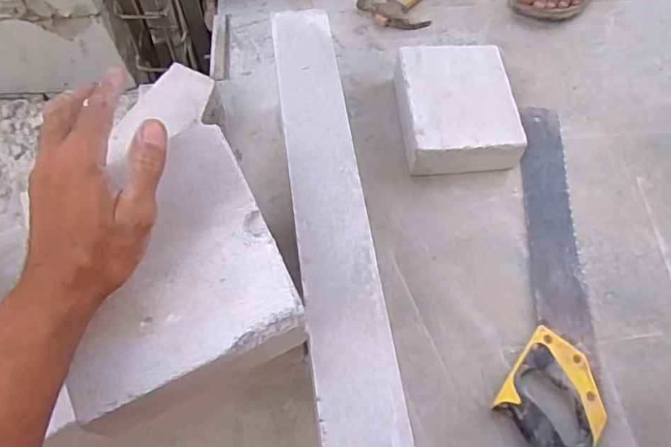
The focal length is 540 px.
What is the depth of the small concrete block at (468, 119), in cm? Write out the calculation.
Edge pixels: (398, 112), (519, 113)
Physical size ≈ 18.3 cm
Apparent size = √((519 − 398)² + (113 − 112)²) = 121 px
Distance from the camera = focal length × physical size / apparent size = 540 × 18.3 / 121 = 81.7 cm
